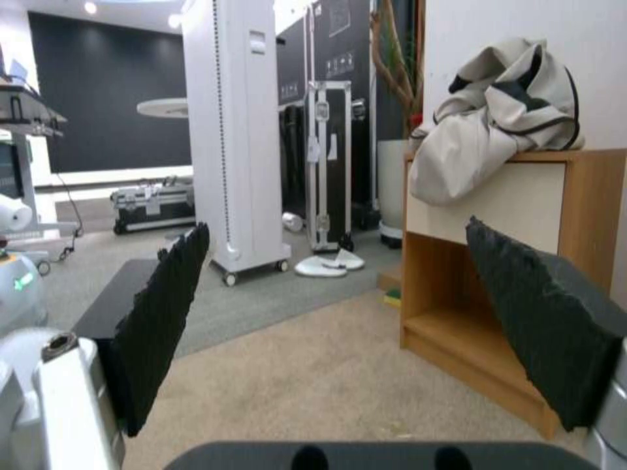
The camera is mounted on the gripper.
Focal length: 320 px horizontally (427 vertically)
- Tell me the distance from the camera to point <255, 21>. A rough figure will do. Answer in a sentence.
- From the viewpoint of this photo, point <255, 21> is 137 cm away.
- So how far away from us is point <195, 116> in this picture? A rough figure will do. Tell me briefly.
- The z-distance from the camera to point <195, 116> is 162 cm.
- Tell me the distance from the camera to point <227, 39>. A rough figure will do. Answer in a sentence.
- Relative to the camera, point <227, 39> sits at a depth of 132 cm.
